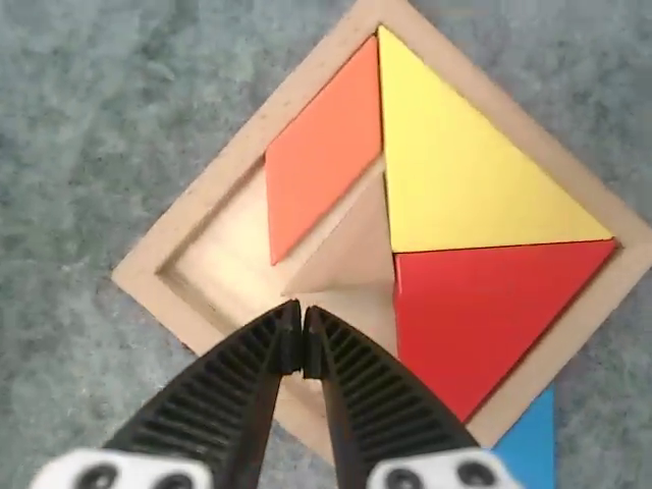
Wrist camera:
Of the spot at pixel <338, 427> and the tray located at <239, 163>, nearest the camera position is the spot at pixel <338, 427>.
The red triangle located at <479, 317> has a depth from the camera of 143 millimeters.
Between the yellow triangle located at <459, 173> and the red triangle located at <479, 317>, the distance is 45 millimeters.
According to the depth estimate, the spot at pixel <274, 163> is 144 millimeters from the camera.
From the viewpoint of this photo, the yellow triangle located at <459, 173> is 143 millimeters away.
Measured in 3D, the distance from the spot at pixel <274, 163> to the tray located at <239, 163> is 11 millimeters.
